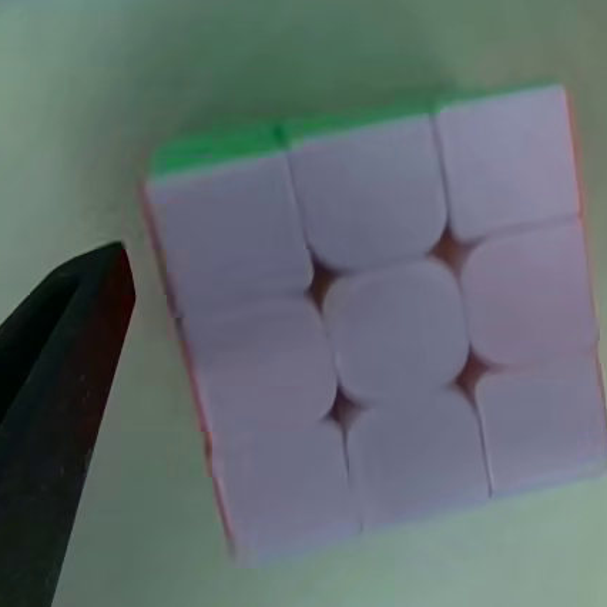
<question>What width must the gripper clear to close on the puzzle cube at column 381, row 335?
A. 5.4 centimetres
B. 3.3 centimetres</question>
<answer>A</answer>
